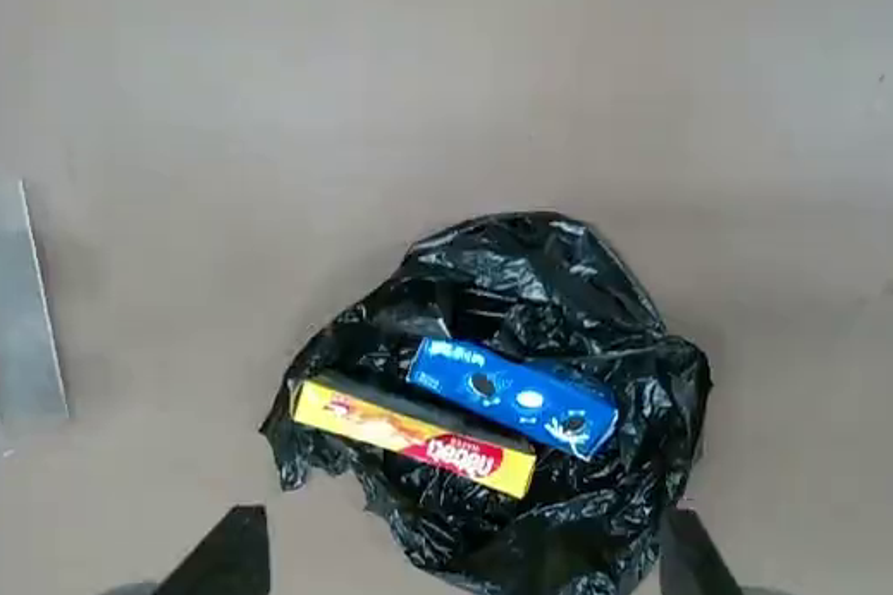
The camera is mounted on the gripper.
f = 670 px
For grasp planning purposes, which is wider in reality, the shiny black bag at (529, 286) or the yellow-and-red packet?
Answer: The shiny black bag.
Should the yellow-and-red packet go down or up in the frame in order to reach the shiny black bag at (529, 286)?
Answer: Up.
